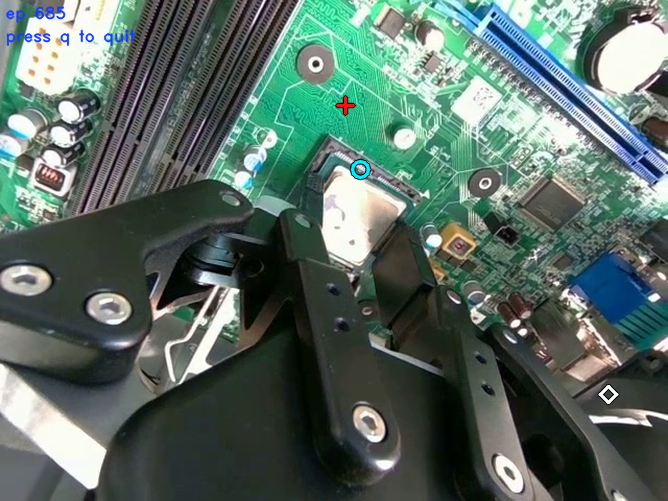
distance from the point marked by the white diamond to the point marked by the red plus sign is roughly 13.3 centimetres
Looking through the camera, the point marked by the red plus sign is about 13.8 centimetres away.
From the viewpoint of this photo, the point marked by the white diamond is 13.9 centimetres away.
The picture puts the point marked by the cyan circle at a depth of 14.6 centimetres.
